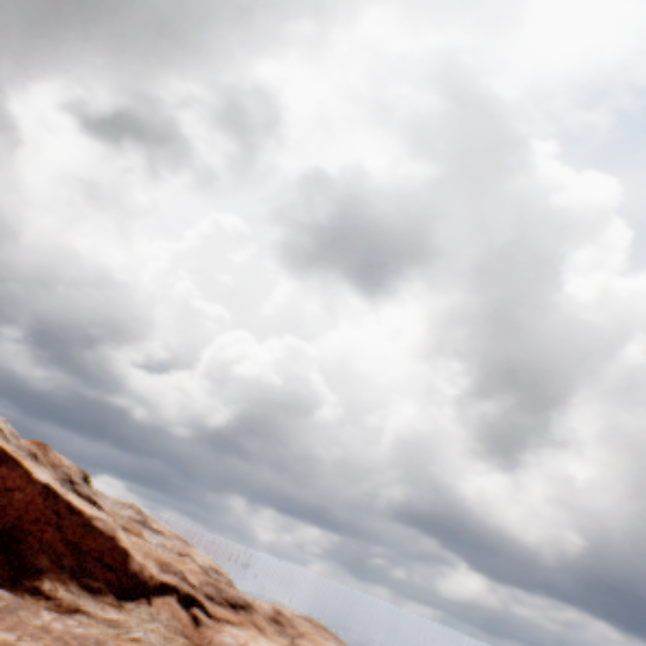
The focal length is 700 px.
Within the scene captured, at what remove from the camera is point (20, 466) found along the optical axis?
39.0 m

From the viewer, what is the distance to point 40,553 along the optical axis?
38693mm

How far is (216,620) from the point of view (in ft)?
146

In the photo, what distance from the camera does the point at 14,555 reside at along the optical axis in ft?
123

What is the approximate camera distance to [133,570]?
42.0m

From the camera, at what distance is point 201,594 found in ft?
149

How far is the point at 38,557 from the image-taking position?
127ft

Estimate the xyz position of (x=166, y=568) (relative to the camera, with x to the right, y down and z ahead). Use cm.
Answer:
(-1038, 1610, 4459)

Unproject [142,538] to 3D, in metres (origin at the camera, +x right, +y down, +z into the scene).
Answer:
(-15.46, 18.30, 57.67)

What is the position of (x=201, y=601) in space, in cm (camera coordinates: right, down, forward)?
(-813, 1827, 4483)

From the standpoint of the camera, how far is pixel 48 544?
3913 cm

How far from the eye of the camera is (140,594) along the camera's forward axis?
137 ft
